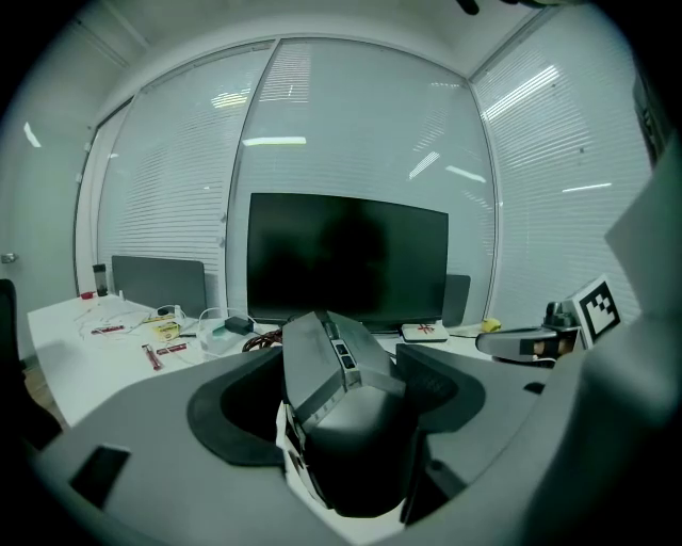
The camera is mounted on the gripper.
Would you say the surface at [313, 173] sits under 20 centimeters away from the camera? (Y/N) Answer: N.
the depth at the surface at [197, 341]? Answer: 36.8 centimeters.
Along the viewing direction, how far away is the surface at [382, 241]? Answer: 44.0 centimeters.
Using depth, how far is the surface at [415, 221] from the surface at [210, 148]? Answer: 86.1 centimeters.
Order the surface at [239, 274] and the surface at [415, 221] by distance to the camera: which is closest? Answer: The surface at [415, 221].
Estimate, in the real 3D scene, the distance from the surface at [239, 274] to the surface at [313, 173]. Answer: 47.9 centimeters.
